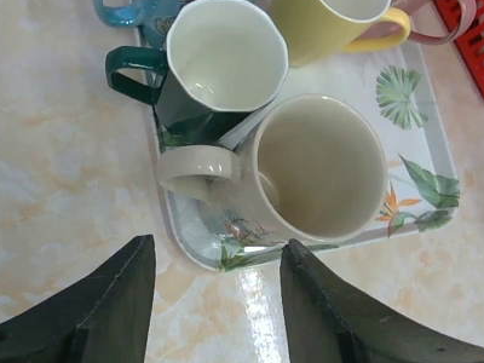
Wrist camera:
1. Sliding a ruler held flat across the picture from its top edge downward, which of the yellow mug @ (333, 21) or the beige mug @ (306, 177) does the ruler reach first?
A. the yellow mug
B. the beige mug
A
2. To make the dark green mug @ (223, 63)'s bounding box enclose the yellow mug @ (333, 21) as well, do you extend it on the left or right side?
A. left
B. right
B
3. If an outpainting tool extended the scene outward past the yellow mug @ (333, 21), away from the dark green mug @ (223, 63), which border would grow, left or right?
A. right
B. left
A
